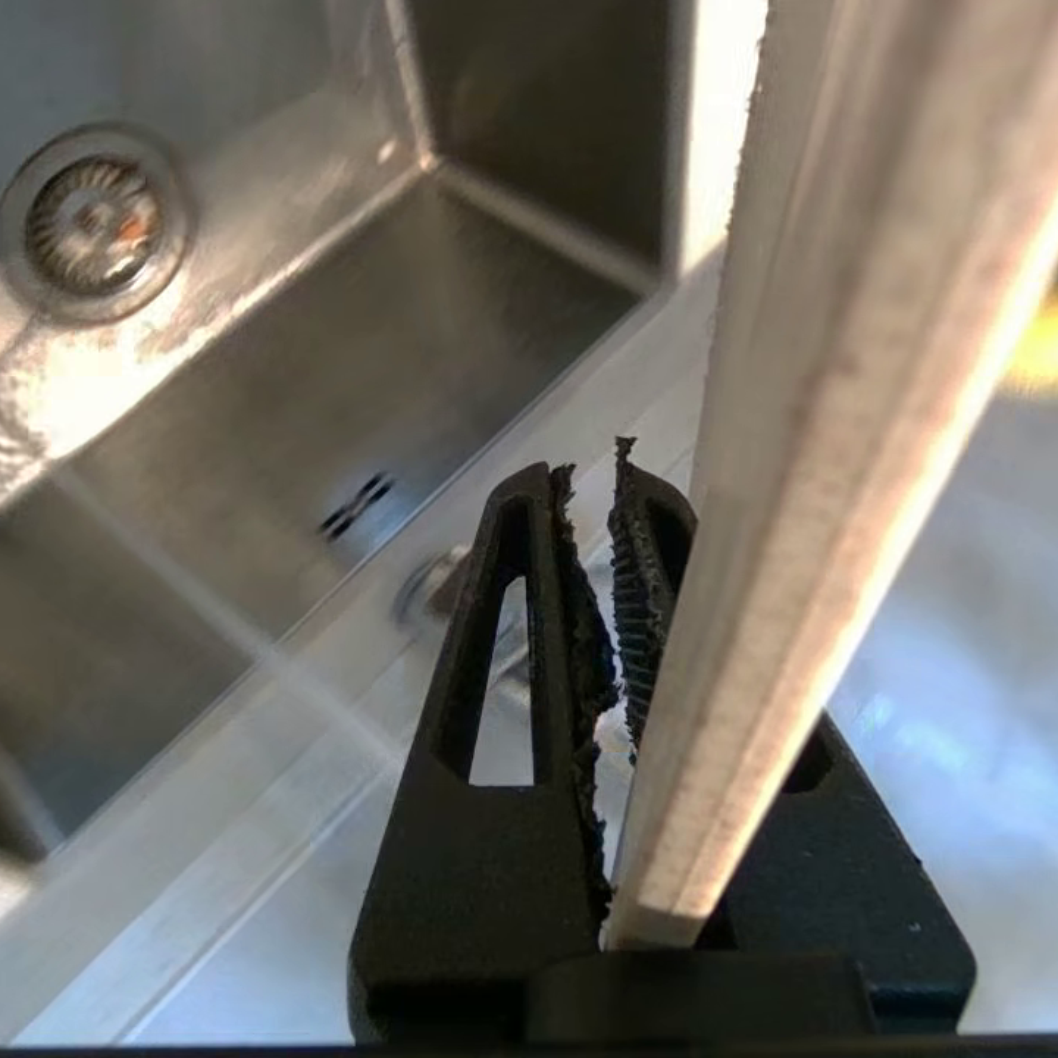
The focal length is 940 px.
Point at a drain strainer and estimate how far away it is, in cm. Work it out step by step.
Position in the image: (90, 218)
Endpoints: (92, 125), (92, 322)
Size in pixels = 322 - 125 = 197 px
Real size ≈ 11.2 cm
Depth = focal length × real size / size in pixels = 940 × 11.2 / 197 = 53.4 cm
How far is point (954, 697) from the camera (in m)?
0.578
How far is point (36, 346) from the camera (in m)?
0.540
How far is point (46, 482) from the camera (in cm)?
58.2
